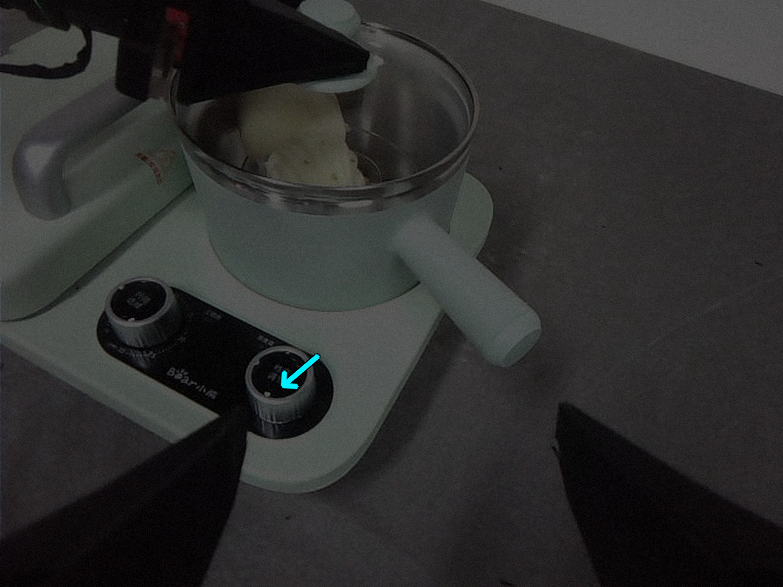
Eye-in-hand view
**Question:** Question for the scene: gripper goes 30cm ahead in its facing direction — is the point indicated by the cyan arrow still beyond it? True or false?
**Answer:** False.

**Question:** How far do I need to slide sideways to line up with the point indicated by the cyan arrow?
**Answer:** 5.7cm left.

